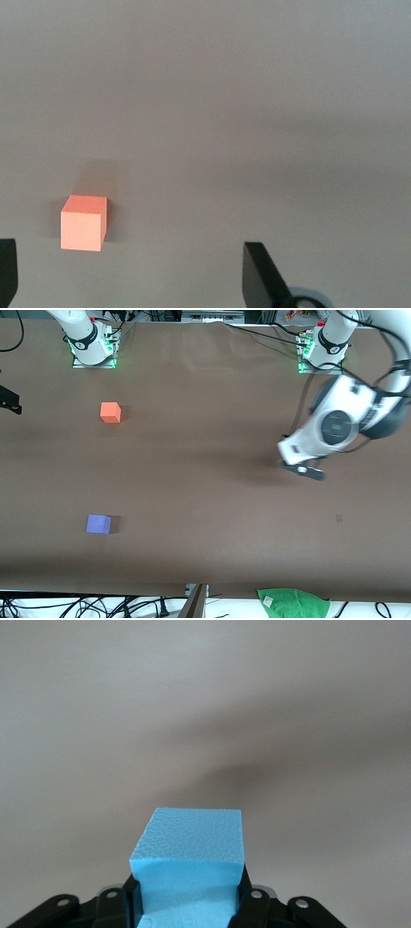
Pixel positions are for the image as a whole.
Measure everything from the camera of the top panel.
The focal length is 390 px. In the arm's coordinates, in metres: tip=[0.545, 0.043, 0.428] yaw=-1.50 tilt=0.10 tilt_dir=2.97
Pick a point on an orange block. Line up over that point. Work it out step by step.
Orange block: pixel (84, 223)
Where the gripper would land: (154, 89)
Offset right in the picture ≈ -0.108 m
Offset up in the picture ≈ -0.194 m
Picture right, in the arm's axes = (cos(yaw), sin(yaw)) = (cos(-1.50), sin(-1.50)) = (0.071, -0.997)
Picture up, in the arm's axes = (-sin(yaw), cos(yaw)) = (0.997, 0.071)
Move = offset right × picture right + offset up × picture up = -0.108 × (0.071, -0.997) + (-0.194) × (0.997, 0.071) = (-0.201, 0.094) m
Target = tip + move = (0.545, 0.043) + (-0.201, 0.094) = (0.344, 0.137) m
Distance to move = √((-0.201)² + 0.094²) = 0.222 m
Lined up to begin with (within 0.02 m)? 0.222 ≥ 0.02, so no
